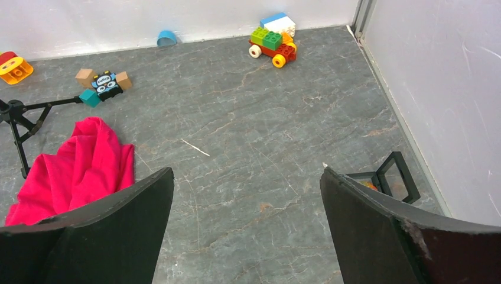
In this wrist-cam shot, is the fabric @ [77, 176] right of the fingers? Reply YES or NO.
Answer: NO
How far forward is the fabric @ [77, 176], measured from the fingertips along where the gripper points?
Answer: 13.7 centimeters
